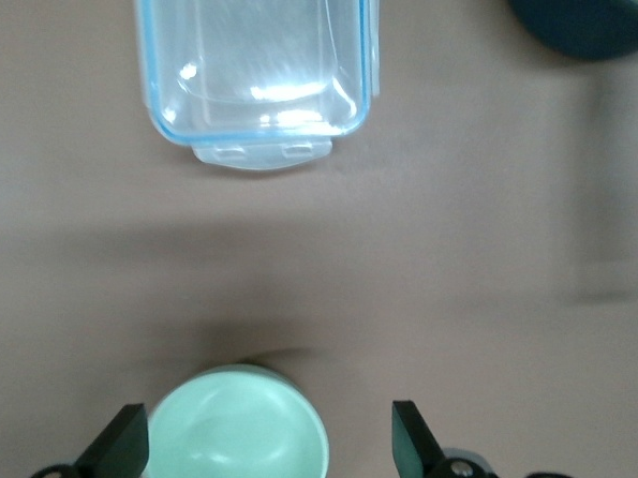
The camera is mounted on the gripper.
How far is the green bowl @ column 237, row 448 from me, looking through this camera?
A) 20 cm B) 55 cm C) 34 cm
C
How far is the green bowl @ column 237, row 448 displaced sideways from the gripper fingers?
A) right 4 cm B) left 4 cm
B
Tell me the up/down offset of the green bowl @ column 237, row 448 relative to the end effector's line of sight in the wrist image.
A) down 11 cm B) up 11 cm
A
